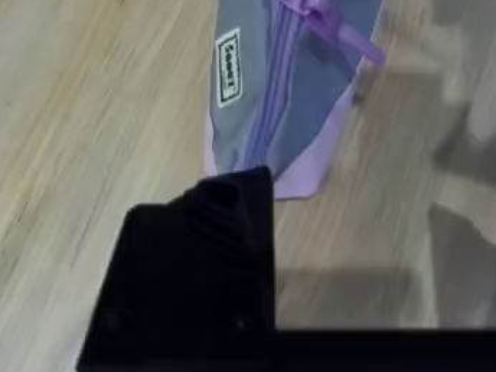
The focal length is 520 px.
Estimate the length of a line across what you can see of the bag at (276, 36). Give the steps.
Physical size ≈ 8.7 cm
Edge pixels: (213, 33), (372, 41)
Size in the image = √((372 − 213)² + (41 − 33)²) = 159 px
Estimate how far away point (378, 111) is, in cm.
33.0
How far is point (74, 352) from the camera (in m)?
0.293
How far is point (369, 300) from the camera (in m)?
0.298
